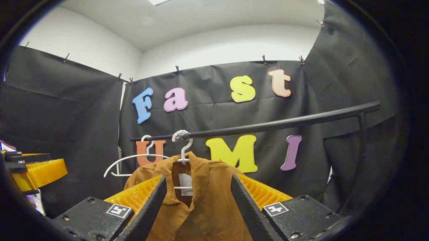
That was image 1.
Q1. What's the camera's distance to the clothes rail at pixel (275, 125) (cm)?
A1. about 20.8 cm

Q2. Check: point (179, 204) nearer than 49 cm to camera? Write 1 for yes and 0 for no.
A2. 1

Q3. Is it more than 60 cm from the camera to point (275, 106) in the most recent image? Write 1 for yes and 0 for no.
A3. 1

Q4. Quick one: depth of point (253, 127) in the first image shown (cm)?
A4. about 23.3 cm

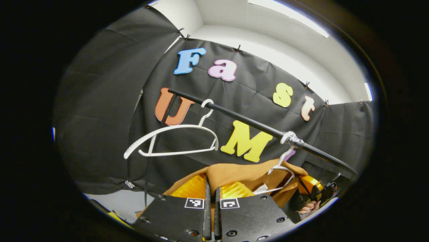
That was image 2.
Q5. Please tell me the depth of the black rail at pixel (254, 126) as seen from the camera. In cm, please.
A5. about 22.5 cm

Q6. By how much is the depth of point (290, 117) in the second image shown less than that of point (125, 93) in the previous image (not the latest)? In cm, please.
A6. 42.0 cm

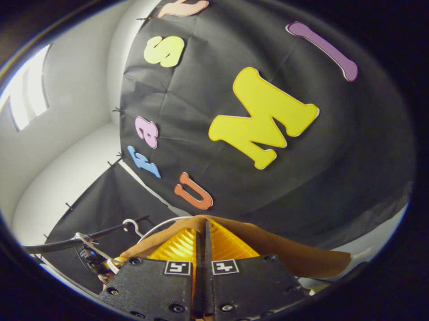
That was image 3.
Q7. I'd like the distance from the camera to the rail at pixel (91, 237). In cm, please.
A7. about 17.0 cm

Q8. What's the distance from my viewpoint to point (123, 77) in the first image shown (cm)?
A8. about 113.9 cm

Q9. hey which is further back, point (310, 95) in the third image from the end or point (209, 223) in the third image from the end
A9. point (310, 95) in the third image from the end

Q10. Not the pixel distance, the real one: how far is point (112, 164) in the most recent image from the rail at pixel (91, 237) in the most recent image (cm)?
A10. about 125.3 cm

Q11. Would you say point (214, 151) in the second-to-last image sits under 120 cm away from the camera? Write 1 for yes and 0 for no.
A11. 1

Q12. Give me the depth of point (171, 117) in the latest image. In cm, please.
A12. about 62.4 cm

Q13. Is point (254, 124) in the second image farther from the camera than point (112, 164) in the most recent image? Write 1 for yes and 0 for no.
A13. 0

